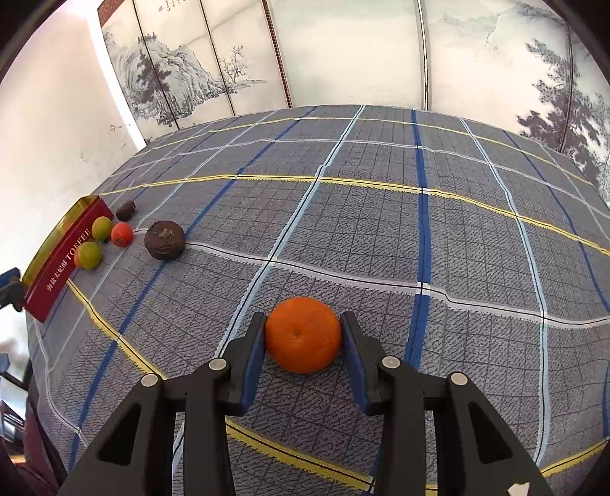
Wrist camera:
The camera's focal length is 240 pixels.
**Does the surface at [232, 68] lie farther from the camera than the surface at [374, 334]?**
yes

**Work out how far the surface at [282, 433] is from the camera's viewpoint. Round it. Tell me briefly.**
It's 9 cm away.

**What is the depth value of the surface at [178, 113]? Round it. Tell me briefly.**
113 cm, roughly.

